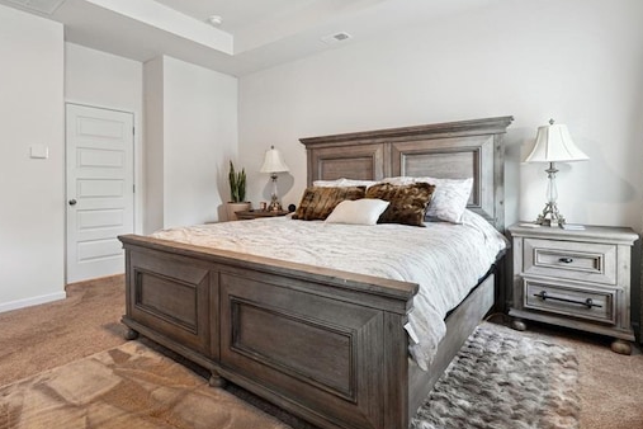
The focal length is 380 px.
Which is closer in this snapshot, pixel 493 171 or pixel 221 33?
pixel 493 171

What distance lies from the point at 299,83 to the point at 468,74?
1.98 m

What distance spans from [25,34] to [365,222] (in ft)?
11.3

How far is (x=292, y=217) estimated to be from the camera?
3.53m

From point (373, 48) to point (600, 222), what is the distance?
8.45 ft

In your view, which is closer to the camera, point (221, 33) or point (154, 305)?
point (154, 305)

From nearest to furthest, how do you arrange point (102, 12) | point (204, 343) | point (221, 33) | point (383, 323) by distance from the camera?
1. point (383, 323)
2. point (204, 343)
3. point (102, 12)
4. point (221, 33)

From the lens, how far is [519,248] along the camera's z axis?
288 centimetres

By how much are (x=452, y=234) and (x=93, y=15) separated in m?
3.59

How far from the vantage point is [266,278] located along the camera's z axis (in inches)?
69.2

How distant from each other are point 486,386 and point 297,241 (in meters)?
1.25

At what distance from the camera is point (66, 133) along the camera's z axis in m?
3.88

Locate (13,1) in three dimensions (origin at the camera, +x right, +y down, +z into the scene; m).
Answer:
(-2.62, -1.80, 2.96)

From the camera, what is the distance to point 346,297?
1507mm

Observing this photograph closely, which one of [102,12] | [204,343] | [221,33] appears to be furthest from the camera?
[221,33]

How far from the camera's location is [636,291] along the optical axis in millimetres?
2836

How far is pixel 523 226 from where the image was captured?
2903mm

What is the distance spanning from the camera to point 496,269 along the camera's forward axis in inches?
124

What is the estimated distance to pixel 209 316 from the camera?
2033 mm

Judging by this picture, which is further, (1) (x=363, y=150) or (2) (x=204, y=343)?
(1) (x=363, y=150)

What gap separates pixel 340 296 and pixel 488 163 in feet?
7.47

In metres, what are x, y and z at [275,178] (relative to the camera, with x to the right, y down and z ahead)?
(-0.60, -0.47, 4.85)

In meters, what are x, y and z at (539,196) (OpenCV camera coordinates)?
(1.77, -0.16, 3.22)
